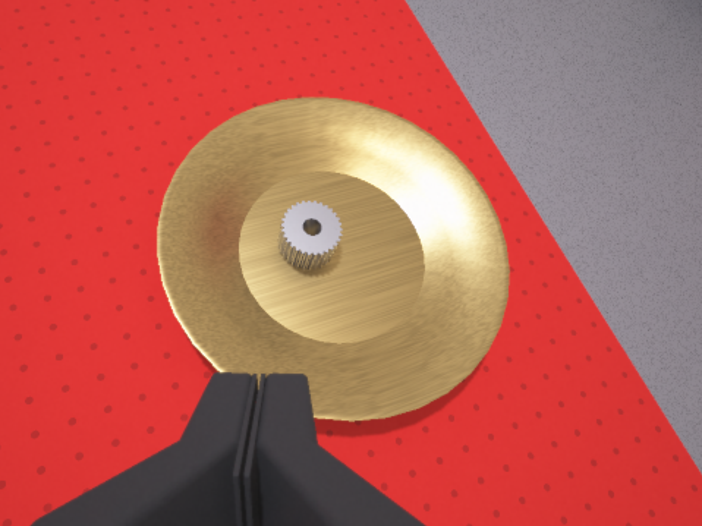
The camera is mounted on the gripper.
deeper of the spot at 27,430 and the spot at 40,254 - The spot at 40,254
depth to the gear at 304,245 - 251 millimeters
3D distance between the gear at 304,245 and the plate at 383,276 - 56 millimeters
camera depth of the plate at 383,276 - 280 millimeters
